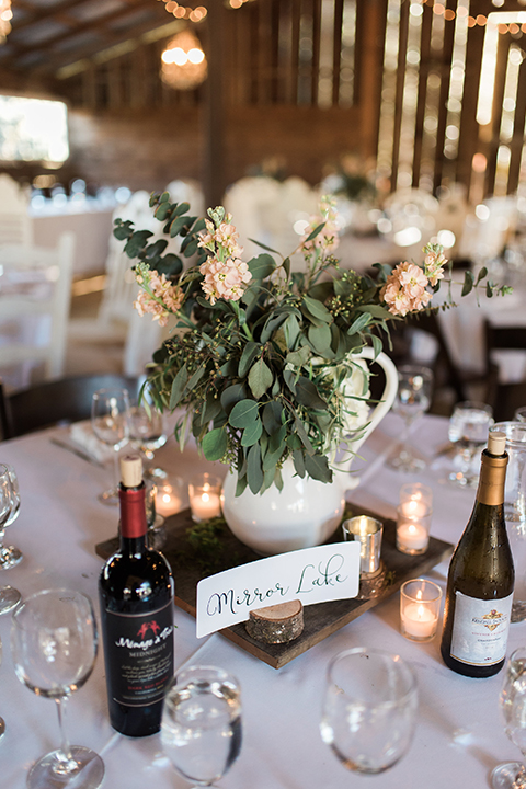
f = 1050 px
Question: Width of the red wine bottle @ <136, 617> please.
[A] 0.03 meters
[B] 0.07 meters
Answer: B

Question: Could you tell me how far apart the white ceramic pitcher @ <298, 494> and the white wine bottle @ <480, 576> really are?
[A] 0.43 meters
[B] 0.25 meters
Answer: B

Question: Give the depth of the white ceramic pitcher relative to the camera.
[A] 1.34 meters
[B] 0.76 meters
Answer: A

Question: The length of the red wine bottle @ <136, 617> is what?
[A] 0.16 meters
[B] 0.28 meters
Answer: B

